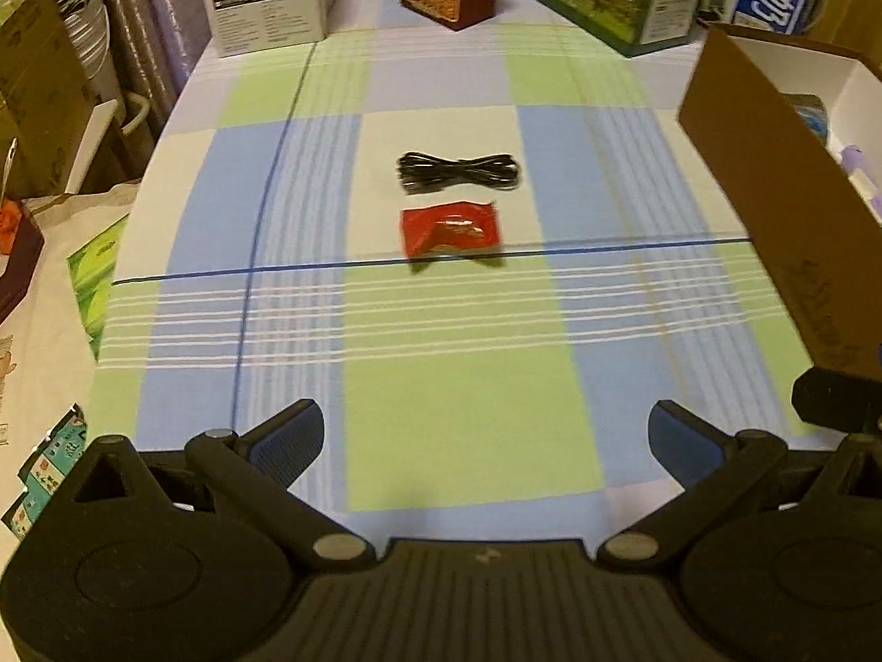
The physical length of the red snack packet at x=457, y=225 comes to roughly 2.6 in.
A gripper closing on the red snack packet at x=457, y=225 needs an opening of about 1.3 in.
